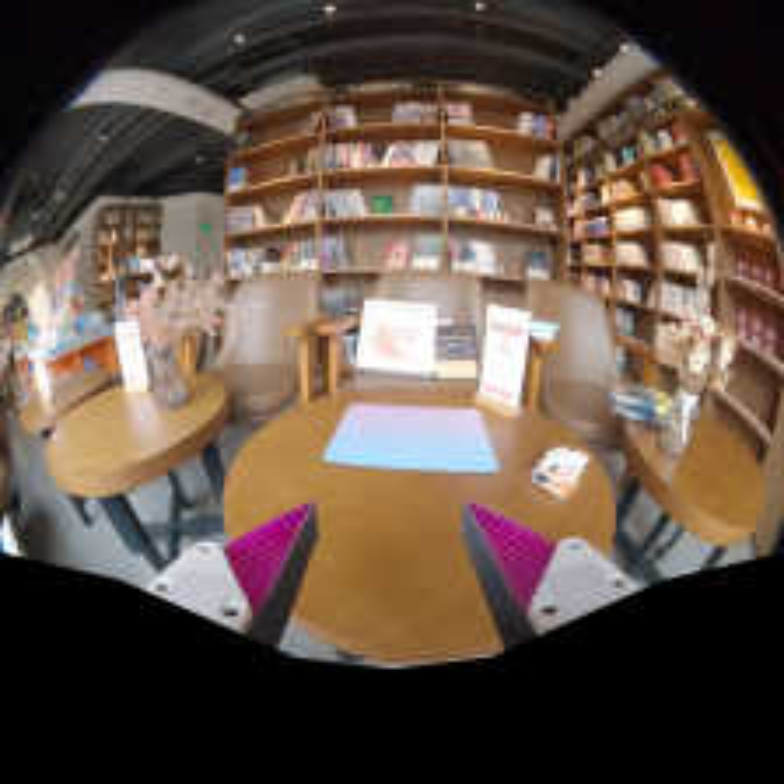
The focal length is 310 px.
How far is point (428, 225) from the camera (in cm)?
201.0
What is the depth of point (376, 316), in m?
1.191
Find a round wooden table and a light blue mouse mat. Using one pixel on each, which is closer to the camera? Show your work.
Round wooden table: pixel (351, 526), depth ≈ 32.5 cm
Light blue mouse mat: pixel (414, 439), depth ≈ 50.8 cm
Compare the depths: 32.5 < 50.8
Closer: round wooden table
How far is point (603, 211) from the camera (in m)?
2.300
